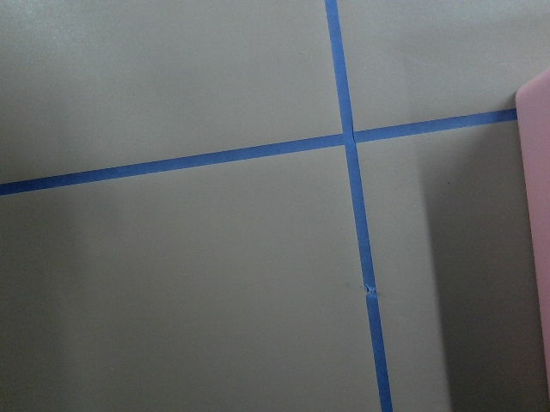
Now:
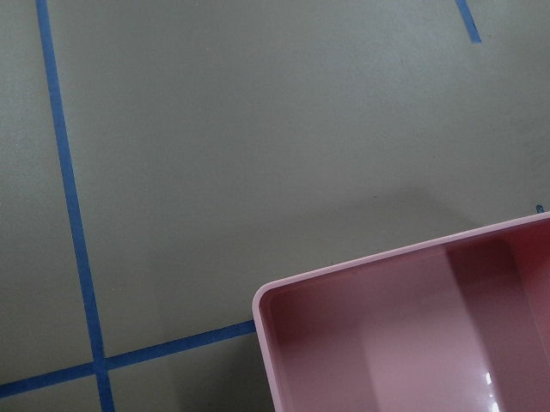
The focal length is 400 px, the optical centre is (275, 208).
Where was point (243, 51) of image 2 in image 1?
out of view
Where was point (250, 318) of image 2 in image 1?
[498, 109]
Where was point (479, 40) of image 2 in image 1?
out of view
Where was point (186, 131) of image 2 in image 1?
out of view
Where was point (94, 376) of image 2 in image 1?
[343, 146]
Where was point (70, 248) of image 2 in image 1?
[324, 24]
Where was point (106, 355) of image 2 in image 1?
[354, 129]
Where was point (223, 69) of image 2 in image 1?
out of view
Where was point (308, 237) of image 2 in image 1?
out of view
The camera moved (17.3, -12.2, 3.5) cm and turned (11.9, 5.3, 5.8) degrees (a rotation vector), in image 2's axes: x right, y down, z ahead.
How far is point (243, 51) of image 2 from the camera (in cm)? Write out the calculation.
Same point in image 1: out of view, so can't triangulate
Estimated depth ~ 38.2 cm
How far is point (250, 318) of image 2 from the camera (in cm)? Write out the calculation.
Same point in image 1: (498, 109)
Lens distortion: small
Corrected for the turn = (498, 109) rotated by (-11.9, -5.3, -5.8) degrees = (439, 178)
Shift in x = 439 - 250 = 189 px
Pixels from centre = 439 - 275 = 164 px
Depth = (focal length * move right - pixels from centre * move ahead) / shift = (400 * 17.3 - 164 * 3.5) / 189 = (6920 - 574) / 189 = 6346 / 189 = 33.6 cm
